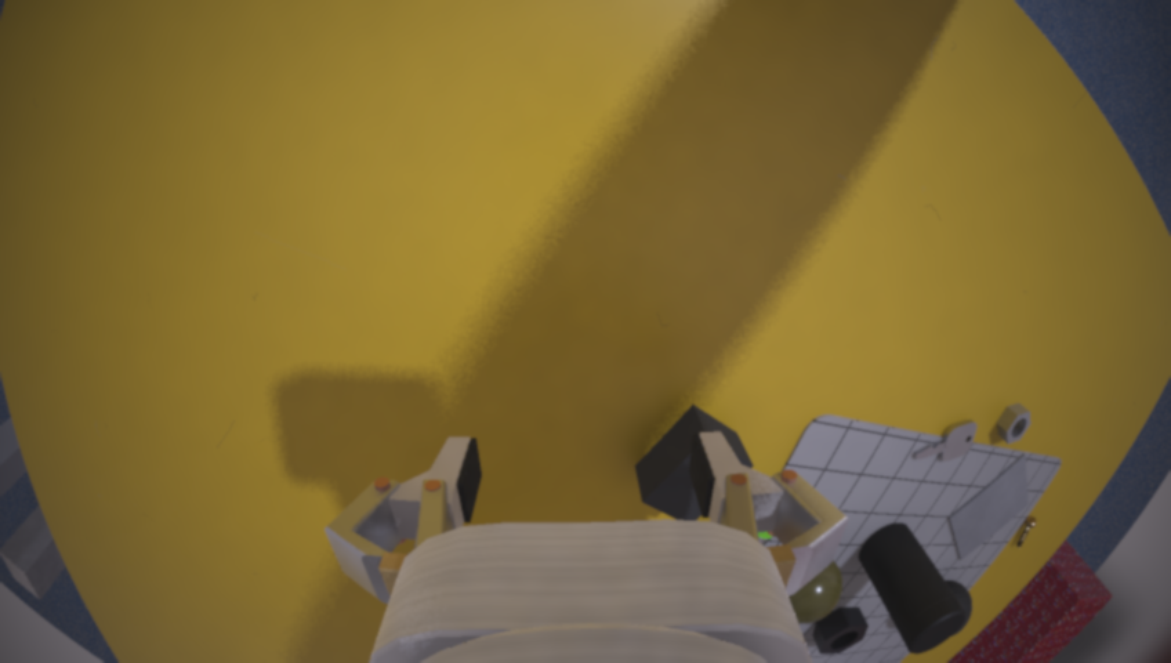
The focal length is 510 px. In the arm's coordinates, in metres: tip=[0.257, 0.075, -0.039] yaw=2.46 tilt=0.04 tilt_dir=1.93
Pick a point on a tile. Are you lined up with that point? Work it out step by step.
Tile: at (990, 508)
Where the gripper would land: (580, 395)
Error right in the image ≈ 0.262 m
Error up in the image ≈ -0.105 m
Image right, in the arm's axes = (cos(yaw), sin(yaw)) = (cos(2.46), sin(2.46)) = (-0.777, 0.630)
Image up, in the arm's axes = (-sin(yaw), cos(yaw)) = (-0.630, -0.777)
Move = error right × image right + error up × image up = 0.262 × (-0.777, 0.630) + (-0.105) × (-0.630, -0.777) = (-0.137, 0.247) m
Goal = tip + move = (0.257, 0.075) + (-0.137, 0.247) = (0.120, 0.322) m
Distance to move = √((-0.137)² + 0.247²) = 0.282 m
Lined up (within 0.02 m)? 0.282 ≥ 0.02, so no
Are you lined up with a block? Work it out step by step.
Block: at (673, 462)
Where the gripper would land: (580, 395)
Error right in the image ≈ 0.033 m
Error up in the image ≈ -0.021 m
Image right, in the arm's axes = (cos(yaw), sin(yaw)) = (cos(2.46), sin(2.46)) = (-0.777, 0.630)
Image up, in the arm's axes = (-sin(yaw), cos(yaw)) = (-0.630, -0.777)
Move = error right × image right + error up × image up = 0.033 × (-0.777, 0.630) + (-0.021) × (-0.630, -0.777) = (-0.012, 0.037) m
Goal = tip + move = (0.257, 0.075) + (-0.012, 0.037) = (0.245, 0.112) m
Distance to move = √((-0.012)² + 0.037²) = 0.039 m
Lined up (within 0.02 m)? 0.039 ≥ 0.02, so no
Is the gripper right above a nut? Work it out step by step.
Nut: at (1010, 420)
Where the gripper would land: (580, 395)
Error right in the image ≈ 0.233 m
Error up in the image ≈ -0.031 m
Image right, in the arm's axes = (cos(yaw), sin(yaw)) = (cos(2.46), sin(2.46)) = (-0.777, 0.630)
Image up, in the arm's axes = (-sin(yaw), cos(yaw)) = (-0.630, -0.777)
Move = error right × image right + error up × image up = 0.233 × (-0.777, 0.630) + (-0.031) × (-0.630, -0.777) = (-0.162, 0.171) m
Goal = tip + move = (0.257, 0.075) + (-0.162, 0.171) = (0.095, 0.246) m
Distance to move = √((-0.162)² + 0.171²) = 0.236 m
Lined up (within 0.02 m)? 0.236 ≥ 0.02, so no
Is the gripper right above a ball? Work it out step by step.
Ball: at (818, 596)
Where the gripper would land: (580, 395)
Error right in the image ≈ 0.109 m
Error up in the image ≈ -0.098 m
Image right, in the arm's axes = (cos(yaw), sin(yaw)) = (cos(2.46), sin(2.46)) = (-0.777, 0.630)
Image up, in the arm's axes = (-sin(yaw), cos(yaw)) = (-0.630, -0.777)
Move = error right × image right + error up × image up = 0.109 × (-0.777, 0.630) + (-0.098) × (-0.630, -0.777) = (-0.023, 0.145) m
Goal = tip + move = (0.257, 0.075) + (-0.023, 0.145) = (0.234, 0.220) m
Distance to move = √((-0.023)² + 0.145²) = 0.147 m
Lined up (within 0.02 m)? 0.147 ≥ 0.02, so no
